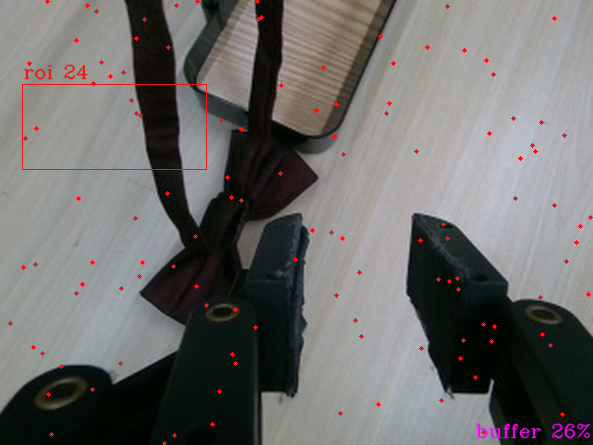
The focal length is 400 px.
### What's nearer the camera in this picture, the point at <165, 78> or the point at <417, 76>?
The point at <165, 78>.

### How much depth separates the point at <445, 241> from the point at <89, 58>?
It's 18.3 cm deeper.

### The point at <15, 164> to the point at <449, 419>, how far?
About 30.5 cm.

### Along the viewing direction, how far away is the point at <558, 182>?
25.8 cm or so.

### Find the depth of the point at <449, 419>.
I'd say 23.2 cm.

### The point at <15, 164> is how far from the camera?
Looks like 25.5 cm.

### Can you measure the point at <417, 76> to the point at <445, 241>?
That's roughly 21.8 cm.

